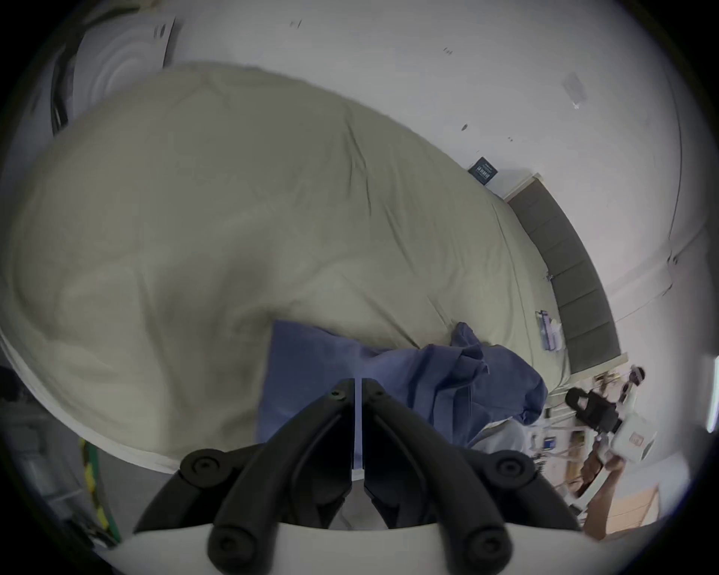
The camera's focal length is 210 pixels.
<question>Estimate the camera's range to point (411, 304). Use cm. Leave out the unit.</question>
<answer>25.6</answer>
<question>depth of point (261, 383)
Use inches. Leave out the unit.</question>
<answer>5.2</answer>
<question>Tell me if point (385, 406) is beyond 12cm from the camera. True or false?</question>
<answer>False</answer>
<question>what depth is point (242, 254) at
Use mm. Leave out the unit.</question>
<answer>154</answer>
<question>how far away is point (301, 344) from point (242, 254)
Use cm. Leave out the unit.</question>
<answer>8.6</answer>
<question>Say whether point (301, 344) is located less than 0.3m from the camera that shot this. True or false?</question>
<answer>True</answer>
